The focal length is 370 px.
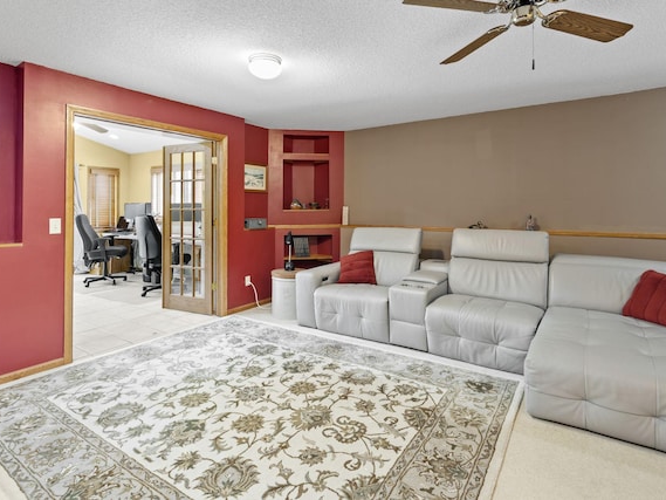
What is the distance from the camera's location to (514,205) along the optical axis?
13.4ft

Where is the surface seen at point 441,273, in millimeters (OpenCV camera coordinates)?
(1071, 231, 3750)

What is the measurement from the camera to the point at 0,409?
220cm

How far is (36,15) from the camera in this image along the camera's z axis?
6.79 ft

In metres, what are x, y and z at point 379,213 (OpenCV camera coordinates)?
(0.60, -0.47, 4.90)

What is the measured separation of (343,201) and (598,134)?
283 cm

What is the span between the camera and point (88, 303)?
16.0 ft

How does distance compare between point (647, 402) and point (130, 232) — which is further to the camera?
point (130, 232)

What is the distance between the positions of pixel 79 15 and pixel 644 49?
359 cm

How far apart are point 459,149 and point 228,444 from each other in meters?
3.80

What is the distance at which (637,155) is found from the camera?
351cm

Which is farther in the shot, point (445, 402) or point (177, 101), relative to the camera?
point (177, 101)

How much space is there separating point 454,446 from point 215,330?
2519 millimetres

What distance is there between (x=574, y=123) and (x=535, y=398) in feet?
9.41

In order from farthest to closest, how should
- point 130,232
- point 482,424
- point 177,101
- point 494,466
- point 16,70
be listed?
point 130,232
point 177,101
point 16,70
point 482,424
point 494,466

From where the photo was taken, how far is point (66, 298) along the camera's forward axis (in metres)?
2.94

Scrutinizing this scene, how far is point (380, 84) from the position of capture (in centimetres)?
330

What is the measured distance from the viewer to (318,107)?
3956mm

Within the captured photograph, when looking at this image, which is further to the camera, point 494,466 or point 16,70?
point 16,70

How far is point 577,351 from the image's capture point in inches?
84.7

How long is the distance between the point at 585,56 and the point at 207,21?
2.60m

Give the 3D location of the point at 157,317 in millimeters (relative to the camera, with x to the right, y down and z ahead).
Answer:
(-2007, 774, 4202)

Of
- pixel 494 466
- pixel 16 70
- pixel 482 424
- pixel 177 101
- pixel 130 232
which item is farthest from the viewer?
pixel 130 232
